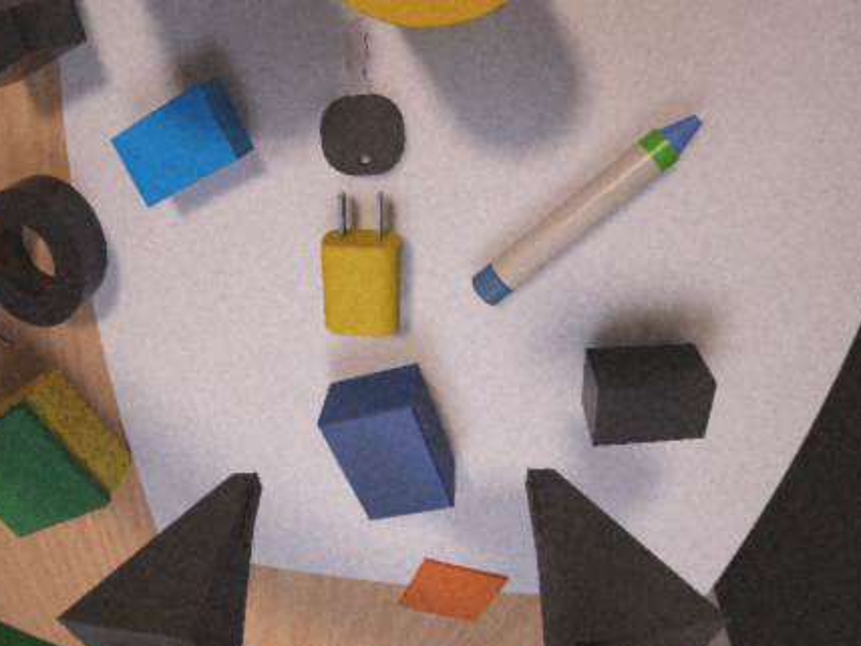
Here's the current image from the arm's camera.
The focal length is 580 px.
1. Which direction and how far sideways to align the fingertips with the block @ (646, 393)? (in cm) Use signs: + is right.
8.9
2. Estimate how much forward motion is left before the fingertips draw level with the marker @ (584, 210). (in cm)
7.8
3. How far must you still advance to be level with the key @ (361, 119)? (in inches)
3.7
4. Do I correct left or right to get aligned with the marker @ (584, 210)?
right
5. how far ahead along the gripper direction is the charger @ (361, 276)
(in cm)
7.5
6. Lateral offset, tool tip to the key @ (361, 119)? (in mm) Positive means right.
-12
